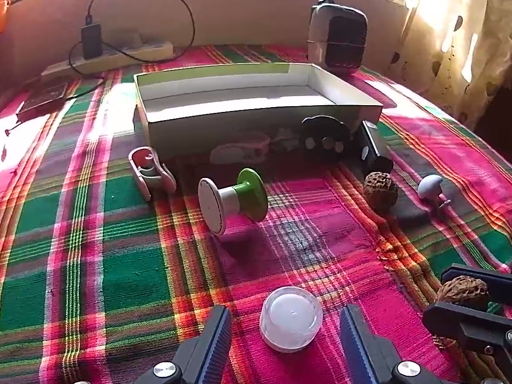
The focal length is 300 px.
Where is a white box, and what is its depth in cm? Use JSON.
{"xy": [213, 117], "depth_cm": 21.0}
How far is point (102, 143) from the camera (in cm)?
22.8
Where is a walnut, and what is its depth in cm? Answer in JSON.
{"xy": [380, 191], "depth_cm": 20.0}
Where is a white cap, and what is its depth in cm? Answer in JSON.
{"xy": [291, 313], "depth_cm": 12.8}
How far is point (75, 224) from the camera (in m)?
0.162
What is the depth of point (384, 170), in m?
0.230
